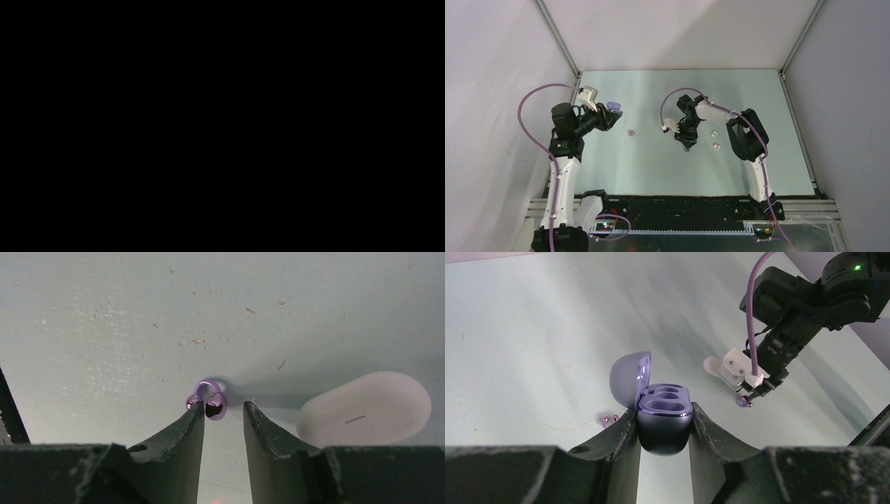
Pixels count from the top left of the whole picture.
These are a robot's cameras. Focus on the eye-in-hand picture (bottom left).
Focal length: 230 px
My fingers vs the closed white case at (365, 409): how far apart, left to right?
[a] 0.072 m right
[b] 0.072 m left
a
